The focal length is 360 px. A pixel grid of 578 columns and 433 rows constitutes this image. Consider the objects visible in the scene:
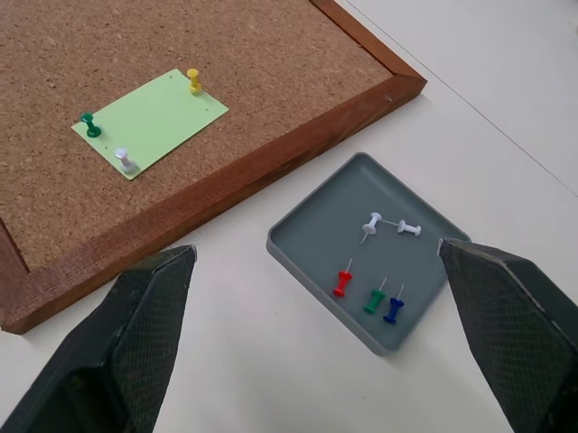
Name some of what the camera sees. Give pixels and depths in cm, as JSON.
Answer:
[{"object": "grey tray", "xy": [369, 271], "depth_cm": 20.0}, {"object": "green note", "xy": [152, 120], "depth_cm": 21.3}]

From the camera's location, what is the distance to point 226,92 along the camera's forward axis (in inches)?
9.16

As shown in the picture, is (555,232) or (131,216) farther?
(555,232)

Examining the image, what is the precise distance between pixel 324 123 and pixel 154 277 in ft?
0.605

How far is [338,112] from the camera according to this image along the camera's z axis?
0.784ft

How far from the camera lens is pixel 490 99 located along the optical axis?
0.298 m

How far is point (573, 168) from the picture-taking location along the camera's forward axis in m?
0.280

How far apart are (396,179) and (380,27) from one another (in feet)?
0.561

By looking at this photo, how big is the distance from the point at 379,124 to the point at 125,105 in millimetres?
173

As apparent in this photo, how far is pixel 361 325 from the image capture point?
0.187 meters

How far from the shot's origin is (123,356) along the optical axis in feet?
0.195

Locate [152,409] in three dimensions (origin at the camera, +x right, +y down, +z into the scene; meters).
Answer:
(-0.027, 0.039, 0.072)

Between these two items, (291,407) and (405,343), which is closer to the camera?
(291,407)

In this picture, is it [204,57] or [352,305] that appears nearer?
[352,305]

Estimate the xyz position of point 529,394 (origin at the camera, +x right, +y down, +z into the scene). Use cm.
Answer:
(4.5, 3.2, 6.5)

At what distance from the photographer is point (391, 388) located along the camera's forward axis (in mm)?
180

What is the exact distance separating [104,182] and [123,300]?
145 millimetres

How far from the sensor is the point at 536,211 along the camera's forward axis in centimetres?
25.2
